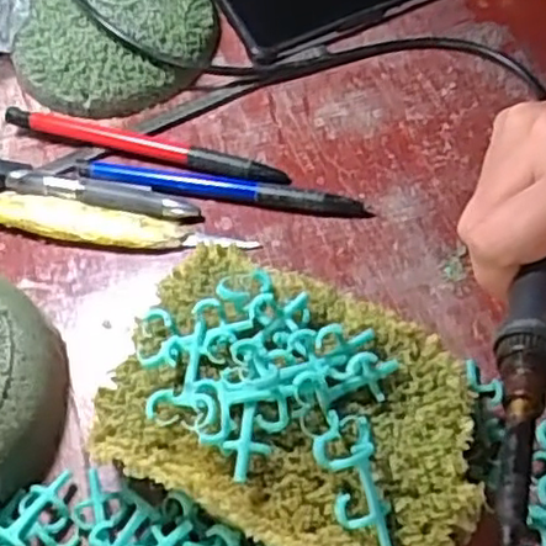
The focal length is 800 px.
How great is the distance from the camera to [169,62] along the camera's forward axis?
396mm

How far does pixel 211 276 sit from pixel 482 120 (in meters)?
0.162

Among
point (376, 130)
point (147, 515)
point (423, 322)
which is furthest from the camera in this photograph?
point (376, 130)

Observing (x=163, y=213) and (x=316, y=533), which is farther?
(x=163, y=213)

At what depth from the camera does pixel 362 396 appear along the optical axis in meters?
0.284

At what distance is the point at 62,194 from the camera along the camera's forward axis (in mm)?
375

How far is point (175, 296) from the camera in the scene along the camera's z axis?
0.314 meters

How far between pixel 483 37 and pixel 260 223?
0.524ft

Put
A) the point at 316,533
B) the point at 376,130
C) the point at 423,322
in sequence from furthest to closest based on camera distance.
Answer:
the point at 376,130 > the point at 423,322 > the point at 316,533

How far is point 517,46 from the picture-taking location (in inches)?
15.89

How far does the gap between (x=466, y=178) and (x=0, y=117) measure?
0.778 feet

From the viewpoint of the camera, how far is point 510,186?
0.292 metres

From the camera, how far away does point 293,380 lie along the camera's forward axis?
272 mm

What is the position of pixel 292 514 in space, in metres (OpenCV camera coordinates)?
(0.007, 0.077, 0.268)

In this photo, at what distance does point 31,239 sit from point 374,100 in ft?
0.585

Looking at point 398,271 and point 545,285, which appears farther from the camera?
point 398,271

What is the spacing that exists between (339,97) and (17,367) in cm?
19.9

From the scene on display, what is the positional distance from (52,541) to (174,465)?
63mm

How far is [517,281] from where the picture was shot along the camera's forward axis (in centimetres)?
28.6

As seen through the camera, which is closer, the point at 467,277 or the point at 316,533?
the point at 316,533

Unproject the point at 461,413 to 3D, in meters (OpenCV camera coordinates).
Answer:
(0.067, 0.049, 0.287)

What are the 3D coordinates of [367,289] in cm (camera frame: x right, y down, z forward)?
(4.1, 0.7, 34.6)

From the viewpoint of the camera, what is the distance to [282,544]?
26.3 cm
